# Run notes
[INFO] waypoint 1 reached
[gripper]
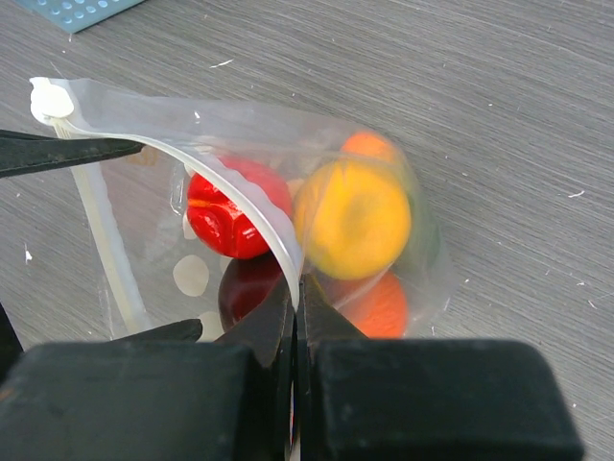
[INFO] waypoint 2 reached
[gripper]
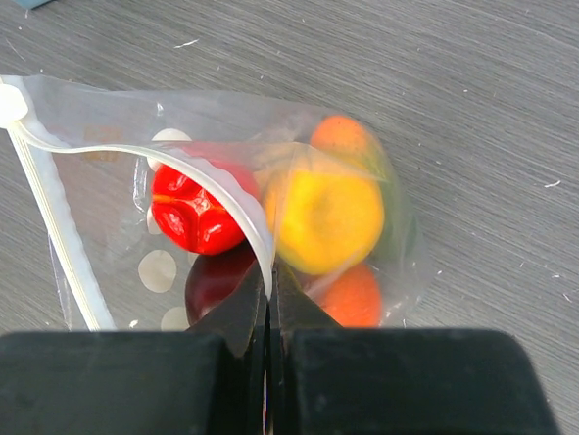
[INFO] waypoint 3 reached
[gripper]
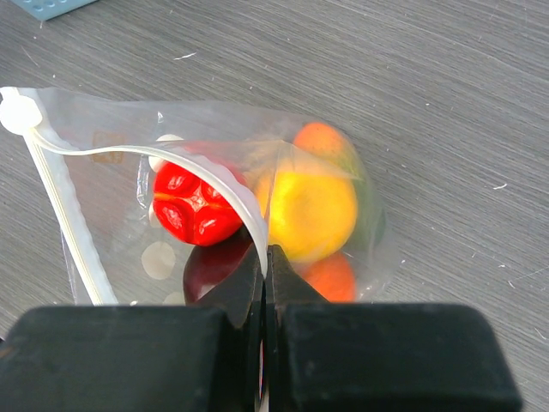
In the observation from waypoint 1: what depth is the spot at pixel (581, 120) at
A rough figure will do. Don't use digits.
twelve inches
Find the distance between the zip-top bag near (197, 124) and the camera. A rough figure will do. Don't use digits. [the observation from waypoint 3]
fourteen inches
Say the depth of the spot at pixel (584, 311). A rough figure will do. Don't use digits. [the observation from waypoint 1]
twelve inches
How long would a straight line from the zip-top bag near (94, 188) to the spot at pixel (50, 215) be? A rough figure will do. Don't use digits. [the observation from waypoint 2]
nine inches
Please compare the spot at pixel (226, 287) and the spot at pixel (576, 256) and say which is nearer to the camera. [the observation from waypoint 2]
the spot at pixel (226, 287)
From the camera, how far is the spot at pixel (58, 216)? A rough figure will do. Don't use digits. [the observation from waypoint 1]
sixteen inches
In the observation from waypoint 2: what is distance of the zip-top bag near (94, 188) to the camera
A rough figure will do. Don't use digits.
fourteen inches
